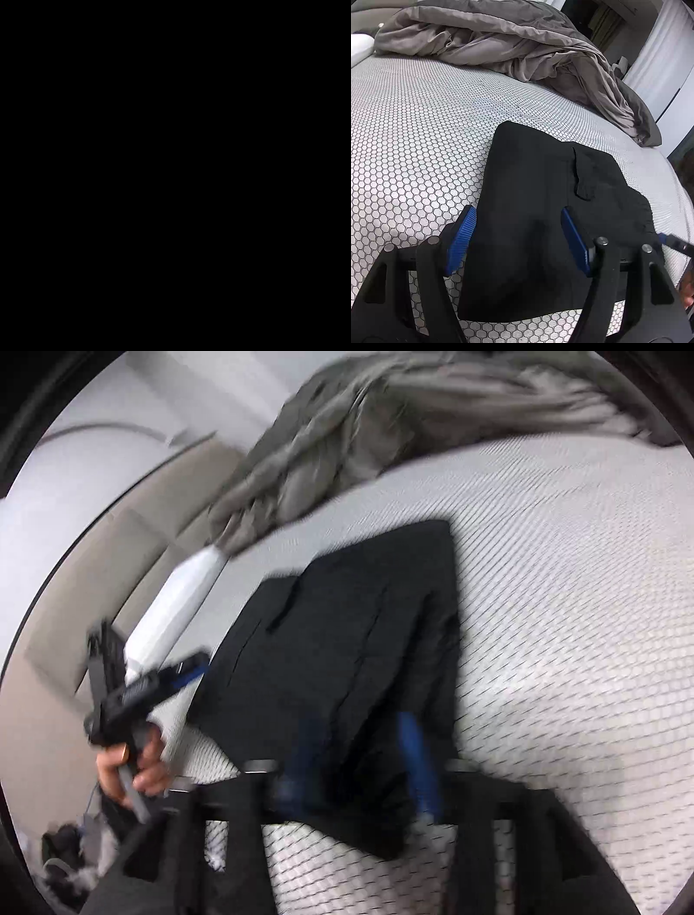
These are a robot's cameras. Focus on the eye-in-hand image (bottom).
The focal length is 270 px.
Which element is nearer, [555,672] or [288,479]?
[555,672]

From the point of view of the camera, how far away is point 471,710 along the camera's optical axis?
0.414ft

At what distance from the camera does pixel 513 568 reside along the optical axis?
0.164 metres

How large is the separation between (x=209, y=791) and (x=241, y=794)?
0.012 meters

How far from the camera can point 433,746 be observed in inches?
3.45

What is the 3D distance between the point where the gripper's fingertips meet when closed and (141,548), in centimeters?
148.2

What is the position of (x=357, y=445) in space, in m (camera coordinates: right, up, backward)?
(0.006, 0.454, -0.474)

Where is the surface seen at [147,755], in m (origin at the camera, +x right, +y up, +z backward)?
(-0.215, -0.113, -0.200)

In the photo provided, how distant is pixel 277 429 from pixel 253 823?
720mm

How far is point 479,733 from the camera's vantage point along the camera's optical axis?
0.383ft

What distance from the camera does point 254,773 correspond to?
72 mm

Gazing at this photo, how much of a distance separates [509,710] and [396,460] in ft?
2.020

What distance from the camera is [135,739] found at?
0.649 feet

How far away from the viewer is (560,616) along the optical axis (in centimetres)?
12.4

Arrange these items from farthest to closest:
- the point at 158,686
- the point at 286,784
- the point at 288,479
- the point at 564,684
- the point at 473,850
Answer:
1. the point at 288,479
2. the point at 158,686
3. the point at 564,684
4. the point at 286,784
5. the point at 473,850

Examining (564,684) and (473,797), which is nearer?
(473,797)

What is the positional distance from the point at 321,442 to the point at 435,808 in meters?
0.673

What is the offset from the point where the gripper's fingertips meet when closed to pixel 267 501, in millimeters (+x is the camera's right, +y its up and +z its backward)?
(-243, 443, -510)

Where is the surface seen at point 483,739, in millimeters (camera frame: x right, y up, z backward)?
(63, -44, -113)

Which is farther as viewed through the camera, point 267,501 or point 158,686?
point 267,501

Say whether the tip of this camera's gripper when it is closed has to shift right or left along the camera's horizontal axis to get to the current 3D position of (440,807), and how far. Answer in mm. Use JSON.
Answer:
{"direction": "right", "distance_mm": 23}

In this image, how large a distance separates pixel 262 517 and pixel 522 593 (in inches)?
29.00

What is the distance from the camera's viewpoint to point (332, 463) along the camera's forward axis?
1.740 feet

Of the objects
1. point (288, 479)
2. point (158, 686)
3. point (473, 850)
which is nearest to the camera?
point (473, 850)

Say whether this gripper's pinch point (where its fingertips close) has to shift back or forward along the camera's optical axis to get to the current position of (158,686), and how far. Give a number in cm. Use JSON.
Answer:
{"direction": "forward", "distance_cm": 8.6}

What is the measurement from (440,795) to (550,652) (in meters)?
0.105

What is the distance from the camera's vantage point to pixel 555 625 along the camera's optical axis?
0.123 m
